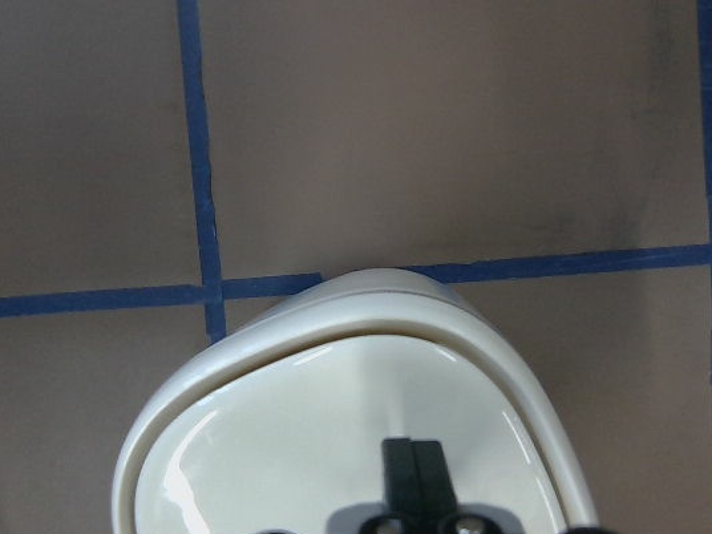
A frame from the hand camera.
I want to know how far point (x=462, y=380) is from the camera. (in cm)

That's 16.7 cm.

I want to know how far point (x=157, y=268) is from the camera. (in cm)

That's 30.3 cm.

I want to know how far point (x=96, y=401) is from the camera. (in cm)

That's 31.4 cm.

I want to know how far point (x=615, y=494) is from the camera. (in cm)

That's 29.7 cm.

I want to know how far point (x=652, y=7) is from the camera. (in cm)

That's 27.1 cm.

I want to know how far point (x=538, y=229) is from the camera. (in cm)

That's 28.6 cm.

